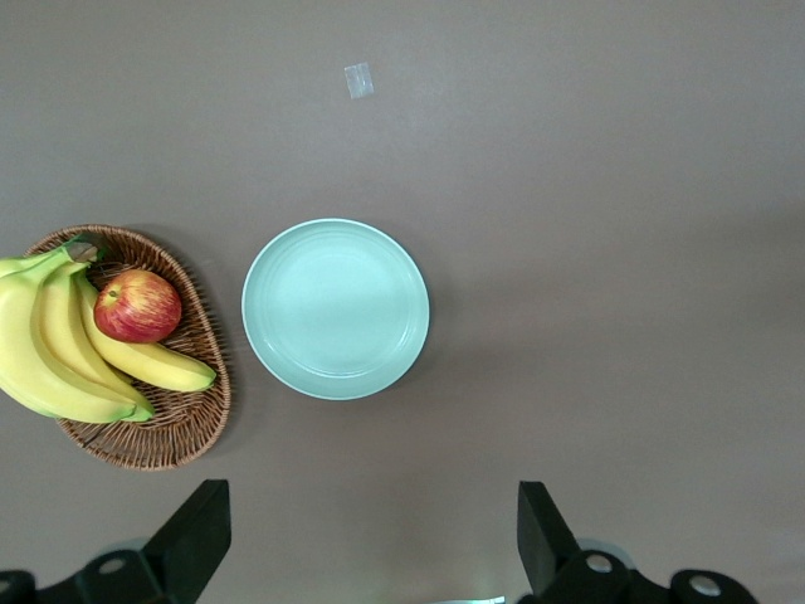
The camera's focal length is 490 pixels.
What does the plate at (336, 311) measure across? around 19.7 centimeters
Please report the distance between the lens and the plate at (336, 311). around 53.6 centimeters
